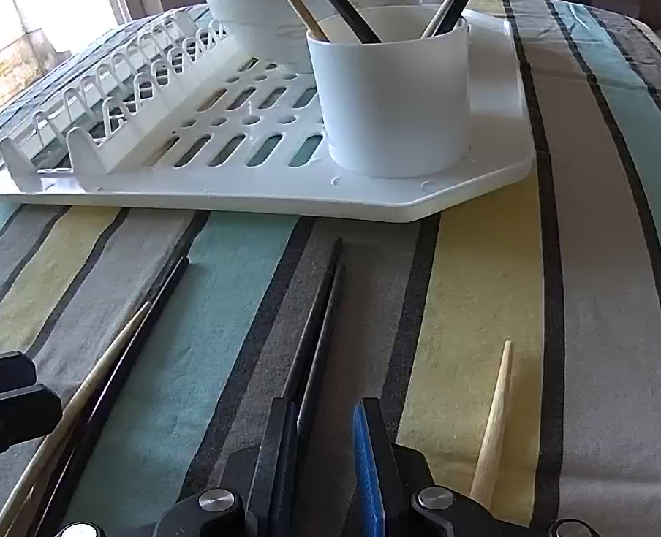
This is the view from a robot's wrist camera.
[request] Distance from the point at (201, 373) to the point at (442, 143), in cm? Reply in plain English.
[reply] The segment joining the point at (442, 143) and the point at (201, 373) has a length of 13 centimeters.
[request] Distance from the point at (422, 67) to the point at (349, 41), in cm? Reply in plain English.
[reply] The segment joining the point at (349, 41) and the point at (422, 67) has a length of 5 centimeters.
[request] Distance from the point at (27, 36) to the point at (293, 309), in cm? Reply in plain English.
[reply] The segment joining the point at (293, 309) and the point at (27, 36) has a length of 393 centimeters.
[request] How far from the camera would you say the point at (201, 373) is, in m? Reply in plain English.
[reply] The depth of the point at (201, 373) is 0.15 meters.
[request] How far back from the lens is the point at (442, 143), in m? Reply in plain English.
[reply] The estimated depth of the point at (442, 143) from the camera is 0.18 meters.
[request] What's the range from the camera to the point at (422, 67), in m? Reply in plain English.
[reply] The z-distance from the camera to the point at (422, 67) is 0.15 meters.
